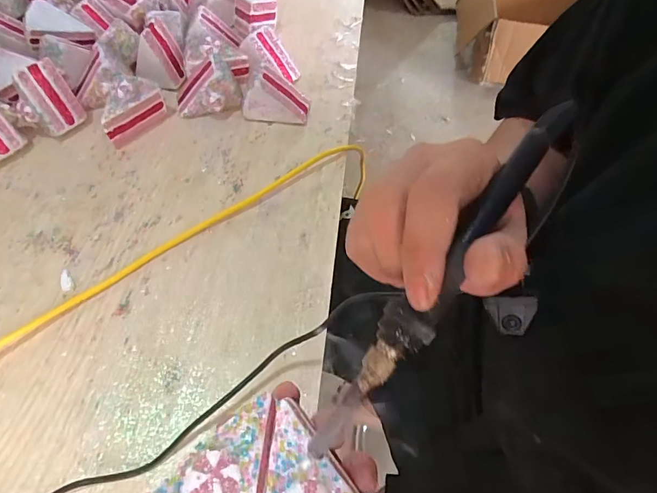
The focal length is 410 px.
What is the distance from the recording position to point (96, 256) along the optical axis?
449 millimetres

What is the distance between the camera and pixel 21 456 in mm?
359

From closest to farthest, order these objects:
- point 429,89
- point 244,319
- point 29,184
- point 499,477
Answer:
1. point 499,477
2. point 244,319
3. point 29,184
4. point 429,89

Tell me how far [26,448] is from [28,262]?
188mm

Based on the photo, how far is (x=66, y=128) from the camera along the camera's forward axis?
51.5 cm

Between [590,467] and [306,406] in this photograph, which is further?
[306,406]

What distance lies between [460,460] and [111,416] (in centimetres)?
30.1

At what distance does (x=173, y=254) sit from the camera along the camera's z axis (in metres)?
0.455

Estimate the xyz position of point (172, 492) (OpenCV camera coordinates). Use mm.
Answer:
(-85, 130, 231)

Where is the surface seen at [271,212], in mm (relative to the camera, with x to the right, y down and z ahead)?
(-71, -42, 495)

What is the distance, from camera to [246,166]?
52.9 cm

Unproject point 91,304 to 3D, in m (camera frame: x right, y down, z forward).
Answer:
(-0.247, 0.059, 0.419)

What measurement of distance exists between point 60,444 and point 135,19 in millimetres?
557

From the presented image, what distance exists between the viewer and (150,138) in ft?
1.751

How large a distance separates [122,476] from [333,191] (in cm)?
35.5

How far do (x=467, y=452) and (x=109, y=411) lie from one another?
1.006ft

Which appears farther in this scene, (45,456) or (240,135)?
(240,135)

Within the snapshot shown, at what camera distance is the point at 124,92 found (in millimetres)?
490

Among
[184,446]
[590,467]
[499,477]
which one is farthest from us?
[184,446]

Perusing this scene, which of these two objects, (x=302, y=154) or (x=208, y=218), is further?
(x=302, y=154)

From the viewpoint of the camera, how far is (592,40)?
28.7 centimetres

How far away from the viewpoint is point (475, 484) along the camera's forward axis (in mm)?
348

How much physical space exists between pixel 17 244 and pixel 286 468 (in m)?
0.410
